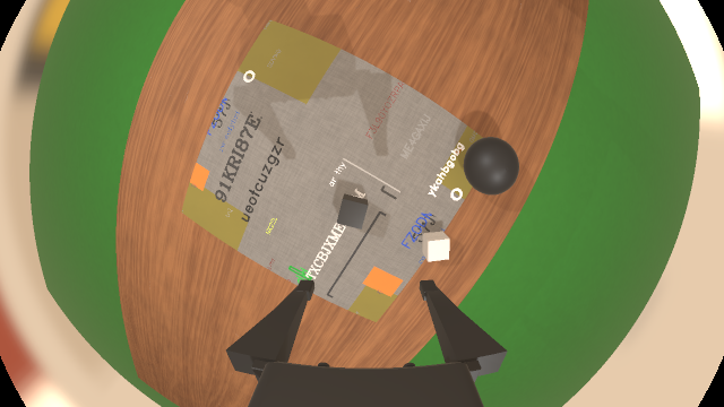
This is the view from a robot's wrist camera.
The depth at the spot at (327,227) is 30.1 centimetres.
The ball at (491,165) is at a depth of 22.2 centimetres.
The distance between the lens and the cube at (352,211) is 26.6 centimetres.
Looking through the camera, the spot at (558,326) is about 142.8 centimetres away.
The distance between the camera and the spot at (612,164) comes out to 111.4 centimetres.
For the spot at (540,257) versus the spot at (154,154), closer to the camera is the spot at (154,154).
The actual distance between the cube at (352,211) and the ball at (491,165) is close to 15.6 centimetres.
